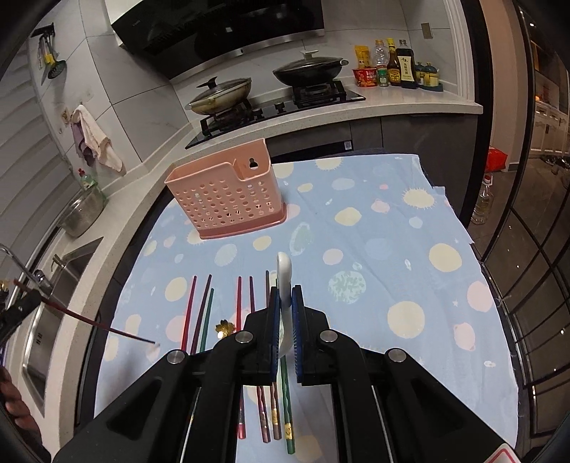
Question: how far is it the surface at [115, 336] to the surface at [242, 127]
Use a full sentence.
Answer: The 3D distance between the surface at [115, 336] and the surface at [242, 127] comes to 0.794 m.

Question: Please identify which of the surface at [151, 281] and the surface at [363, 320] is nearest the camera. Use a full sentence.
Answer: In the comparison between the surface at [151, 281] and the surface at [363, 320], the closer to the camera is the surface at [363, 320].

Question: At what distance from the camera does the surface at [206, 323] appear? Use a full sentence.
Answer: The depth of the surface at [206, 323] is 0.293 m.

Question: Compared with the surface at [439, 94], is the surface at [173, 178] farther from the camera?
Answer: No.

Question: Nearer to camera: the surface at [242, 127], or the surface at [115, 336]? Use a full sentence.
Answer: Of the surface at [242, 127] and the surface at [115, 336], nearest the camera position is the surface at [115, 336].

